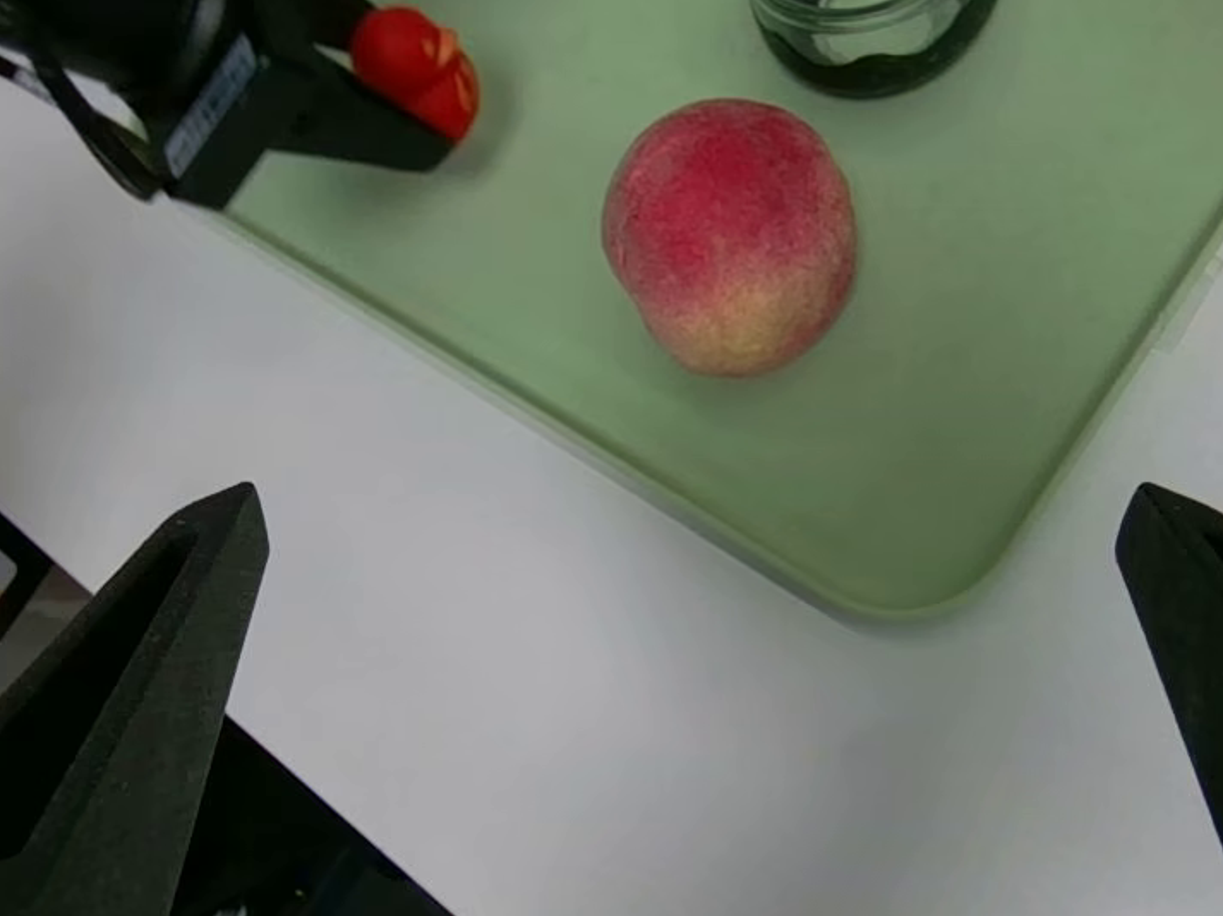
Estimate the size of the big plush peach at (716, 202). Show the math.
True size ≈ 7.5 cm
Opposite edges: (664, 117), (805, 350)
Size in the image = √((805 - 664)² + (350 - 117)²) = 272 px
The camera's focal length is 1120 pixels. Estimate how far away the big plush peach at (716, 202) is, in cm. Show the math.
Distance = focal length × true size / size in the image = 1120 × 7.5 / 272 = 30.9 cm
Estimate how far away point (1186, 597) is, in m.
0.102
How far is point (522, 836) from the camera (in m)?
0.342
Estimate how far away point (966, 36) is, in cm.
33.3
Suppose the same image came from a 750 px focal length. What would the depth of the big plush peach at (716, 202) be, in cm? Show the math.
Distance = focal length × true size / size in the image = 750 × 7.5 / 272 = 20.7 cm
